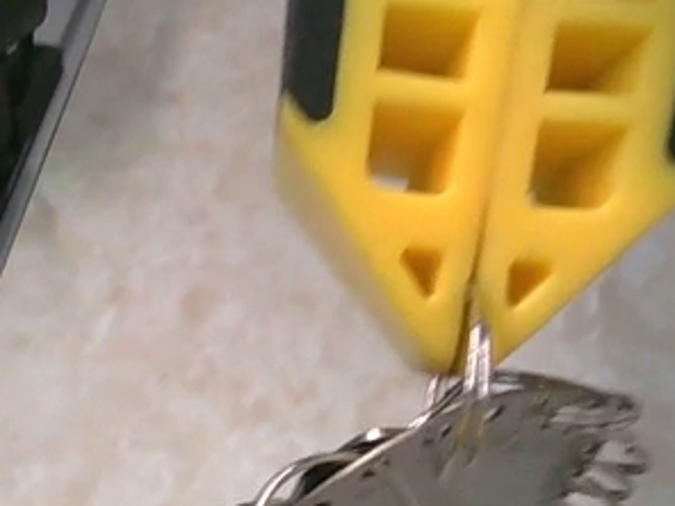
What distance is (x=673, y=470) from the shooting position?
41.6 centimetres

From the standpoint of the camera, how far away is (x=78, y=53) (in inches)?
21.56

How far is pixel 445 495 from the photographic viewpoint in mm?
123

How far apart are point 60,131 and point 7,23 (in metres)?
0.12

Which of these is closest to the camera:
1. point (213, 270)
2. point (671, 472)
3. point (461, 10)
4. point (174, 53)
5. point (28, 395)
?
point (461, 10)

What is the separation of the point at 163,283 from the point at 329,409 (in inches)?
4.12

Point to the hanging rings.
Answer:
(468, 484)

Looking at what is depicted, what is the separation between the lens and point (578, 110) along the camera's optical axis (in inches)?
4.20

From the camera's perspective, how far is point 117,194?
473mm

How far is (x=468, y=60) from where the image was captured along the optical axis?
10.5cm

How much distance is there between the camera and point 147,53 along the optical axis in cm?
55.6

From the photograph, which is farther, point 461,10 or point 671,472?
point 671,472

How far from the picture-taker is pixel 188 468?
1.234 feet

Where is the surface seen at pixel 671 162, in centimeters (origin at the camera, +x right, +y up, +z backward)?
(3.8, 1.0, -10.9)

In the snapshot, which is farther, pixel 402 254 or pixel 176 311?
pixel 176 311

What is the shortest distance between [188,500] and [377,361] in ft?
0.37

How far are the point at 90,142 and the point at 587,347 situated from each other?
0.936ft

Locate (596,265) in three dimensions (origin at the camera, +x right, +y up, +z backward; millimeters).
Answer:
(30, -2, -111)
